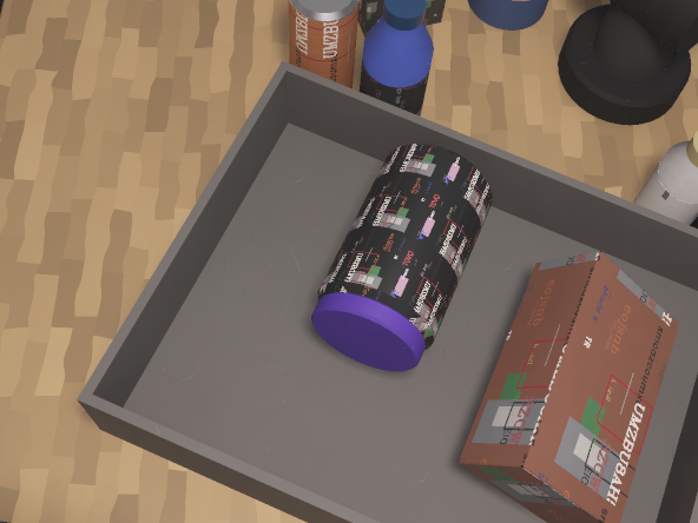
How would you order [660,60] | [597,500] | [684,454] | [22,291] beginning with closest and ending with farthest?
[597,500] < [684,454] < [22,291] < [660,60]

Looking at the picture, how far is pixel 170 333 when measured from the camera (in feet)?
2.260

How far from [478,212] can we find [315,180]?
15.6cm

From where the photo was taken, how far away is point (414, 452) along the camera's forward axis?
65.8 centimetres

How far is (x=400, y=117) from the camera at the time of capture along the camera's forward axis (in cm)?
69.6

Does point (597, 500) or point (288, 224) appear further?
point (288, 224)

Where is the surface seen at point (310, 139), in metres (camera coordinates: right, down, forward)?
(-0.032, -0.103, 0.768)

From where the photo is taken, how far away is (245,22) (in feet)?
2.693

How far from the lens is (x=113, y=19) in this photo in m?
0.815

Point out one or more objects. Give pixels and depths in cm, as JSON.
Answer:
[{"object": "bottle", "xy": [399, 52], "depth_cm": 65.6}, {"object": "can", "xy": [323, 27], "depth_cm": 66.8}, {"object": "jar", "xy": [402, 257], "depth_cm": 61.3}]

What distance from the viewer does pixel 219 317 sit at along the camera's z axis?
0.696m

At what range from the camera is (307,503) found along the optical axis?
0.572m

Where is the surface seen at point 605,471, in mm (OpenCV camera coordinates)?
(170, 139, 590)

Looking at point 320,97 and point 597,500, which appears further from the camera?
point 320,97

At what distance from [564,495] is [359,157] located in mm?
333

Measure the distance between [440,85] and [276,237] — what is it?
20.9cm

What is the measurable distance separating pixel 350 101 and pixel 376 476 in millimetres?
286

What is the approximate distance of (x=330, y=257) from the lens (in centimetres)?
72.2
